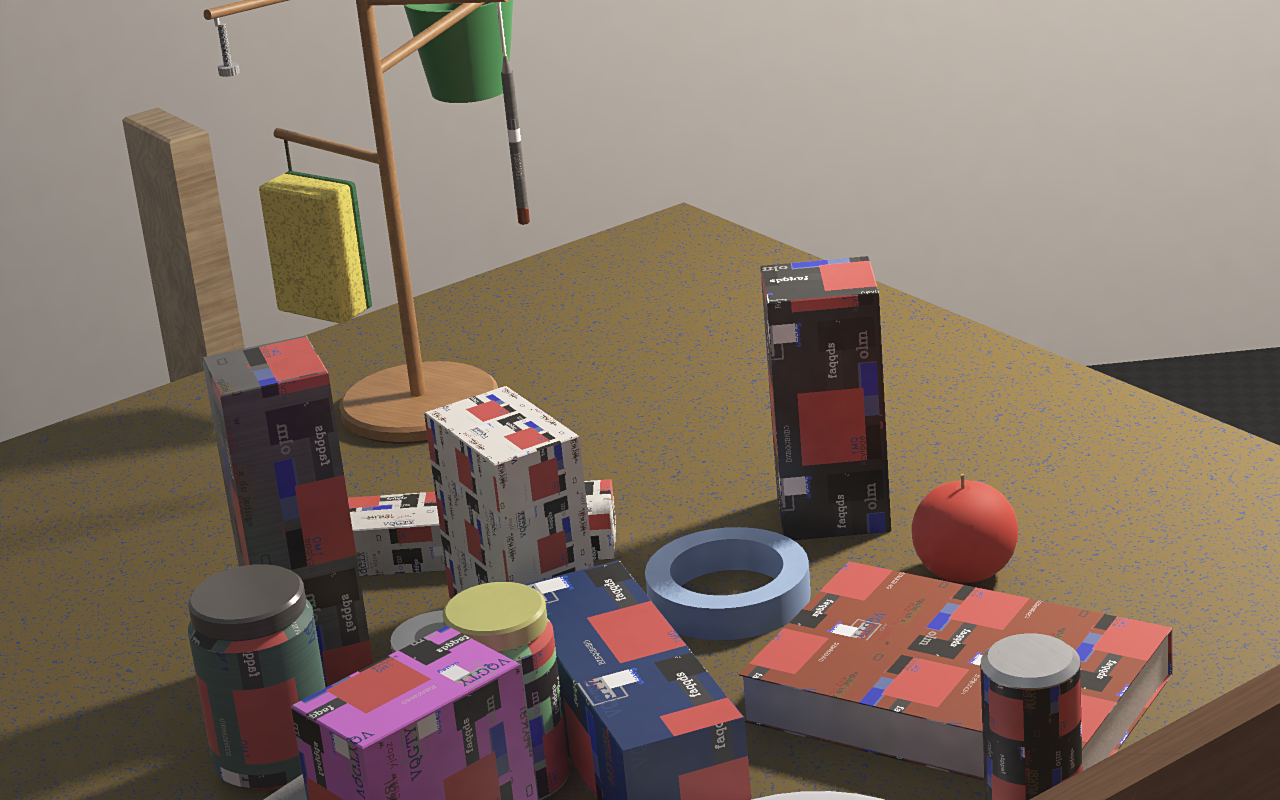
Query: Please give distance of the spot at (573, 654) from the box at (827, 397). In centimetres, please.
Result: I get 30 cm.
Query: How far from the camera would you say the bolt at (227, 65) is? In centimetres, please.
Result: The camera is 178 cm from the bolt at (227, 65).
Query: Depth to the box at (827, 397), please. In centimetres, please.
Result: The box at (827, 397) sits about 175 cm away.
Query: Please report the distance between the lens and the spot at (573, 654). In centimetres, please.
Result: About 155 cm.
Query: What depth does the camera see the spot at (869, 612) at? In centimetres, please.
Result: I'd estimate 163 cm.
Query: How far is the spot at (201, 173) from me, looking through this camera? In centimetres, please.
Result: The spot at (201, 173) sits about 333 cm away.
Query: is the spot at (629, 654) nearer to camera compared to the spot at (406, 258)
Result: yep
